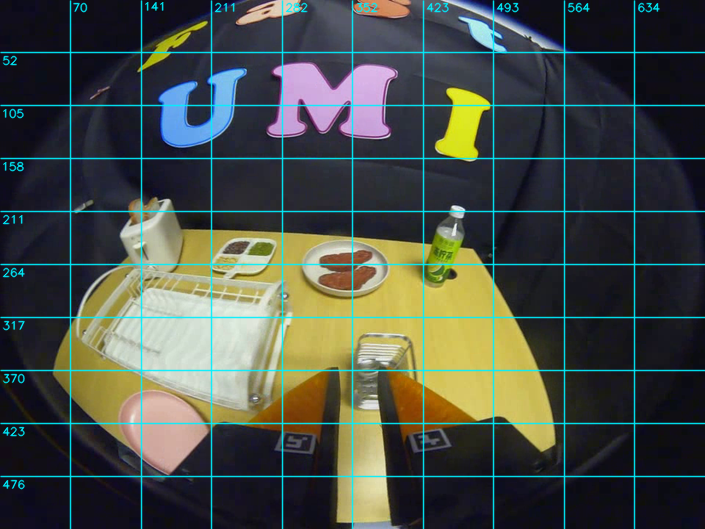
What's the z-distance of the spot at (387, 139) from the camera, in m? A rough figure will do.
Approximately 0.59 meters.
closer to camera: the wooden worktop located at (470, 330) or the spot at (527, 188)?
The nearer one is the wooden worktop located at (470, 330).
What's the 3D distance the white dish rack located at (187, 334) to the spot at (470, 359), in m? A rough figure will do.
0.53 meters or so.
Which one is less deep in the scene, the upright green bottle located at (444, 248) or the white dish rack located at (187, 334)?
The white dish rack is nearer the lens.
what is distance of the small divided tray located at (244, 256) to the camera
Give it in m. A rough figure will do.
Approximately 0.57 meters.
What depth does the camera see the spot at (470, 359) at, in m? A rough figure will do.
Depth: 0.37 meters.
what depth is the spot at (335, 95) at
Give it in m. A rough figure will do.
0.50 meters from the camera.
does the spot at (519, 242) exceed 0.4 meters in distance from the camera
Yes
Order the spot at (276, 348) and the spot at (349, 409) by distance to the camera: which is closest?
I'd say the spot at (349, 409).
